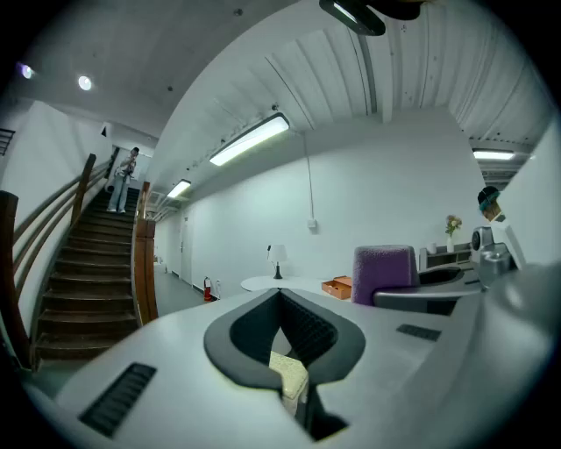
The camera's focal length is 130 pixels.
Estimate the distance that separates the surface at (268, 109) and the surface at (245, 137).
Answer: 0.47 m
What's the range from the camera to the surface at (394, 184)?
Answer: 1.01 m
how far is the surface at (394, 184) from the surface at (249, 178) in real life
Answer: 1.93 m
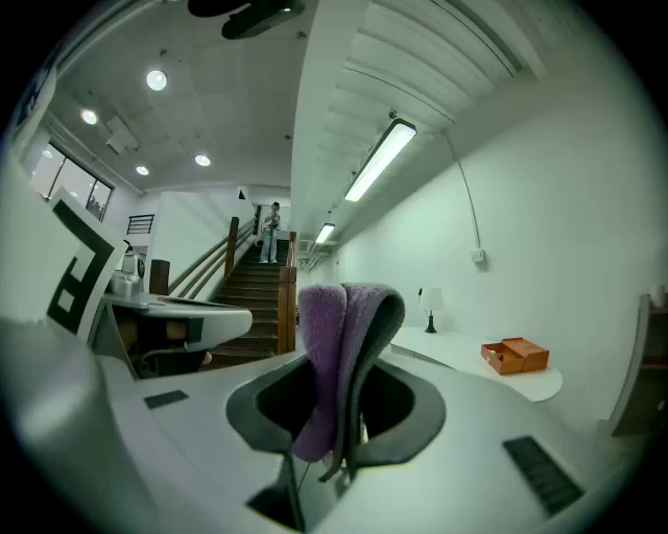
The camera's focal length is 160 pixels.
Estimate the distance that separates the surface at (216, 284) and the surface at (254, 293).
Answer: 0.78 m
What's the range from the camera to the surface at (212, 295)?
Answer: 2.36 m
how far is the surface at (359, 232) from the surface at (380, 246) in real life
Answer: 0.88 m
